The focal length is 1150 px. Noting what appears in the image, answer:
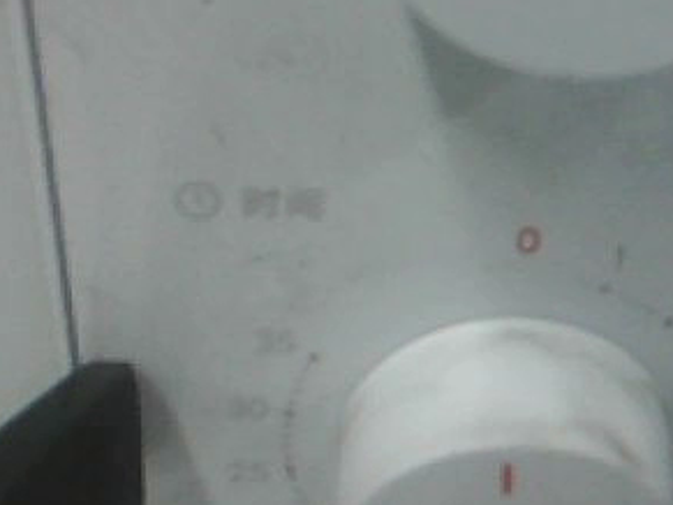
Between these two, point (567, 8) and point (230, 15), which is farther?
point (230, 15)

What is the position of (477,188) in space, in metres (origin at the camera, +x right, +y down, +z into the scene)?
(0.014, -0.006, 0.111)

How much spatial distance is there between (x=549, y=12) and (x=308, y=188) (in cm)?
3.7

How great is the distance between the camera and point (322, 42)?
0.338ft

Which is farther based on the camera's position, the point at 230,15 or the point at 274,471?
the point at 274,471

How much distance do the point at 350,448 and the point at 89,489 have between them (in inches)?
1.09

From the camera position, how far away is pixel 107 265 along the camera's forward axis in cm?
12.0

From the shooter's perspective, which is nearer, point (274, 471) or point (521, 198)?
point (521, 198)

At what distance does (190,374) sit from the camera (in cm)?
12.8

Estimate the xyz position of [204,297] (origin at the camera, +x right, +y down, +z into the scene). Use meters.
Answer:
(-0.013, 0.004, 0.121)

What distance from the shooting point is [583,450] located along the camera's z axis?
0.357 feet

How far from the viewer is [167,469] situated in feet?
0.447

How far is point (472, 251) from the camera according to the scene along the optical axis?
0.115m

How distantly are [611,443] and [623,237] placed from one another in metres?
0.020

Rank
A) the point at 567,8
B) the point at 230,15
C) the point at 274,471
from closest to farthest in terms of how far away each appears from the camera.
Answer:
the point at 567,8
the point at 230,15
the point at 274,471

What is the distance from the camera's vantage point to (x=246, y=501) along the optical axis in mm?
138

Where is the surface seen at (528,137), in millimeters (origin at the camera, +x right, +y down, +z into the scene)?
(18, -11, 107)

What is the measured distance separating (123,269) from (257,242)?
1.4 centimetres

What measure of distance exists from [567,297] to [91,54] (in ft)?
0.171

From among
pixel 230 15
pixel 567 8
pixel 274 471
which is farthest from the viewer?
pixel 274 471

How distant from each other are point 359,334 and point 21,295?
34mm

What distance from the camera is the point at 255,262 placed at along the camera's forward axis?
11.8 centimetres

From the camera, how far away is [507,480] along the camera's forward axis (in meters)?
0.111
